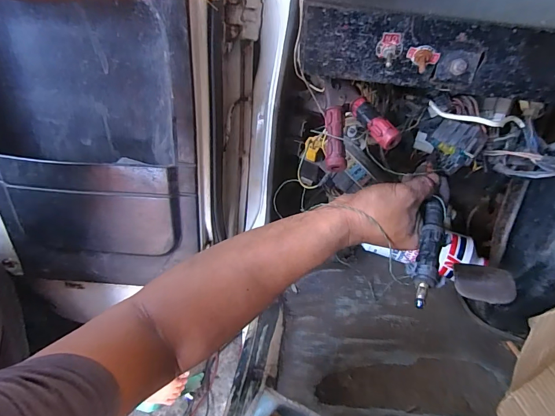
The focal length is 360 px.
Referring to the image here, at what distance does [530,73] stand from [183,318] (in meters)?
0.41

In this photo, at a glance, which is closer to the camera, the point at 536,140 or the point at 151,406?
the point at 536,140

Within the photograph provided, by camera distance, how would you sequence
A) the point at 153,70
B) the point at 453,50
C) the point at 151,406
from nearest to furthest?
the point at 453,50
the point at 153,70
the point at 151,406

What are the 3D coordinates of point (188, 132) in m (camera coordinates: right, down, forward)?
(-0.125, -0.106, 0.505)

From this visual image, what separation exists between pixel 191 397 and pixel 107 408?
159.0cm

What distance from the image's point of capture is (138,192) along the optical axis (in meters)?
0.54

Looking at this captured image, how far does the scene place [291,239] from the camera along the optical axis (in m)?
0.39

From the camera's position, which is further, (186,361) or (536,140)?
(536,140)

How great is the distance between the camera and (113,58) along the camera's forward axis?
482 millimetres

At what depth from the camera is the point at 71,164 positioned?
0.51 meters

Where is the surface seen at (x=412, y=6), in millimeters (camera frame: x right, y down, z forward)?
(111, -165, 294)

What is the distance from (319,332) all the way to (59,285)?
0.50m

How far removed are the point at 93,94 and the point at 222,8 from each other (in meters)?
0.22

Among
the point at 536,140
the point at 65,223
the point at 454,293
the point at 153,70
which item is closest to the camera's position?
the point at 536,140

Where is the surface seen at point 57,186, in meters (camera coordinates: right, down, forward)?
(-0.326, -0.031, 0.530)

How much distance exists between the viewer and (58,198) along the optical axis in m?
0.54

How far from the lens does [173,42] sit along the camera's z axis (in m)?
0.43

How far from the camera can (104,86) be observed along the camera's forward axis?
50.3 cm

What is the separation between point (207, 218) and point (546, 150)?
1.548 ft

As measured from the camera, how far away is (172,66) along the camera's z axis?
1.485ft

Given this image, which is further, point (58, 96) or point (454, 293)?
point (454, 293)

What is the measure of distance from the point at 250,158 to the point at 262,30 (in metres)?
0.20

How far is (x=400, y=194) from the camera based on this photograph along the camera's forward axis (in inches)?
15.13
